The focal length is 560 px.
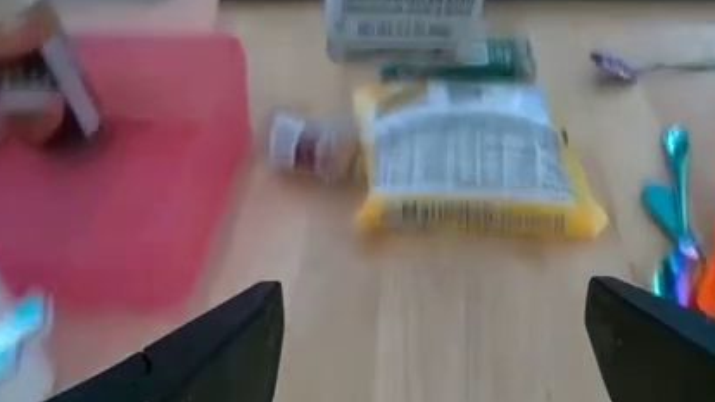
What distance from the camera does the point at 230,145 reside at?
1.188 ft

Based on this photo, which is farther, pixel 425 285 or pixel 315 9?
pixel 315 9

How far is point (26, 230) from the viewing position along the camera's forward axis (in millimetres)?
362

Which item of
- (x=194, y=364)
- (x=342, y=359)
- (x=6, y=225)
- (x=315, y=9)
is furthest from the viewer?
(x=315, y=9)

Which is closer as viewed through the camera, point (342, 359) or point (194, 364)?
point (194, 364)

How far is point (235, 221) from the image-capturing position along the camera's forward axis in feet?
1.163

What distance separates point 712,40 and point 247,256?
0.416 meters

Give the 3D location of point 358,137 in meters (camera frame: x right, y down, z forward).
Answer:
(0.001, -0.041, 0.363)

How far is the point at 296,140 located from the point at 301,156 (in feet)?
0.033

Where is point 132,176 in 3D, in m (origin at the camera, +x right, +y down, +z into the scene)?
(-0.154, -0.017, 0.388)

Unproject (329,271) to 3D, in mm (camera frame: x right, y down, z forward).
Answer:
(-16, 41, 323)

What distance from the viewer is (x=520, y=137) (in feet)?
1.068

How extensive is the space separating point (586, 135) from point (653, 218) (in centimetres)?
8.1

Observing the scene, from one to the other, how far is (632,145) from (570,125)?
44 millimetres

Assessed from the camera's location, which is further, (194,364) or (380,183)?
(380,183)

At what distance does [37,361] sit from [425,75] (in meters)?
0.280

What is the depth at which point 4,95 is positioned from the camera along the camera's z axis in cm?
35.3

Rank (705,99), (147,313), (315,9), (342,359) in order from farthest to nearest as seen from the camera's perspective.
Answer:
1. (315,9)
2. (705,99)
3. (147,313)
4. (342,359)

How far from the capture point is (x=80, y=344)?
0.993 ft

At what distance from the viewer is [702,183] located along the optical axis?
347 mm

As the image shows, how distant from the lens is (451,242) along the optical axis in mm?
330

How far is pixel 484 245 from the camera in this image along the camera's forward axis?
1.072ft

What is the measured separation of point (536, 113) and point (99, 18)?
398mm
